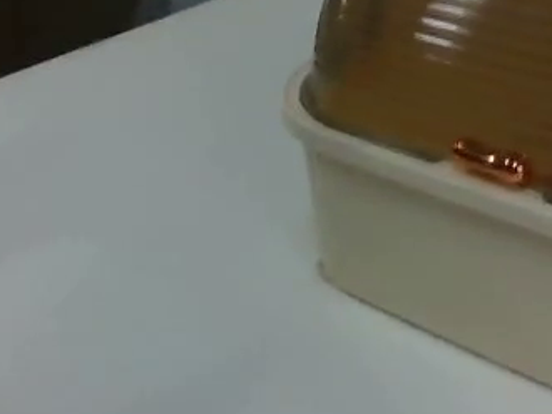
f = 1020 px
Prompt: Work out how far the spot at (306, 207) is from the camera's viewpoint. No need to be exact.
Response: roughly 0.78m

Prompt: In three-dimensional space, how far apart are the spot at (89, 313) and the spot at (203, 35)? No need to be exact.
Response: roughly 0.45m

Prompt: Estimate how far from the lens the spot at (143, 177) is. No need to be exact.
Response: roughly 0.85m

Prompt: Depth to the spot at (482, 77), please. No need to be exact.
Response: roughly 0.54m

